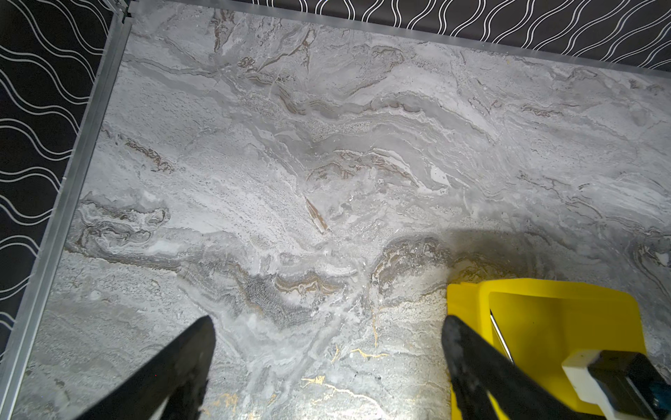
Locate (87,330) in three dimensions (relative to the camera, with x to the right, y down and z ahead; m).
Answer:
(-0.268, 0.137, 0.259)

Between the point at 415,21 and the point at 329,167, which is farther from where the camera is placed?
the point at 415,21

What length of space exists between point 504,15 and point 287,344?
571 millimetres

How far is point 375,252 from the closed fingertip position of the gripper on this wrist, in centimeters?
22.2

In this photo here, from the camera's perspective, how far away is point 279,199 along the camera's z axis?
1.018 feet

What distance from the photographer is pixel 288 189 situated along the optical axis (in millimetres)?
314

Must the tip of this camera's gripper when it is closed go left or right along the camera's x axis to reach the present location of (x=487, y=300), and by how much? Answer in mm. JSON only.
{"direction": "right", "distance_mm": 159}

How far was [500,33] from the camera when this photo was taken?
16.47 inches

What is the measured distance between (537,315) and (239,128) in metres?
0.46

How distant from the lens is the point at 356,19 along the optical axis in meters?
0.41

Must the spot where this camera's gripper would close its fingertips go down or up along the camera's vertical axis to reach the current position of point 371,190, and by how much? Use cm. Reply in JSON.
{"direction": "up", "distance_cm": 6.1}

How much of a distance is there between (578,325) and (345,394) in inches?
12.03

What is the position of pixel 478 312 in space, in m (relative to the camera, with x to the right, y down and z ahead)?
(0.149, 0.108, 0.236)

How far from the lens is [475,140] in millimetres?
360

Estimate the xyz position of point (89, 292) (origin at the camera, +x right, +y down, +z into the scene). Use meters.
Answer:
(-0.274, 0.100, 0.267)

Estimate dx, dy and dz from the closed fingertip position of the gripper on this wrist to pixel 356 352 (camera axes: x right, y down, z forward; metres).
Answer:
(0.032, 0.122, 0.187)

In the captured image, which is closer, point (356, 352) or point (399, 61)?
point (356, 352)

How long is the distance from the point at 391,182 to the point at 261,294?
21.9cm

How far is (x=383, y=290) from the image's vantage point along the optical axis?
29.9cm

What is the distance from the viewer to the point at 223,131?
0.32 m

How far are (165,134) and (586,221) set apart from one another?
0.61m

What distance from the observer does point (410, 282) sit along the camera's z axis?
0.30 m

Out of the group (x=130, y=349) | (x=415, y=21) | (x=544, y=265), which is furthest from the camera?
(x=415, y=21)

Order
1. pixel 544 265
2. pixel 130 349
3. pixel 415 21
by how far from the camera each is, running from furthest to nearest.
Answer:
pixel 415 21
pixel 544 265
pixel 130 349

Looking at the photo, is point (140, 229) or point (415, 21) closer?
point (140, 229)

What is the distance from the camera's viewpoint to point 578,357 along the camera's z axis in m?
0.20

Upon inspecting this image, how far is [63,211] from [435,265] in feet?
1.60
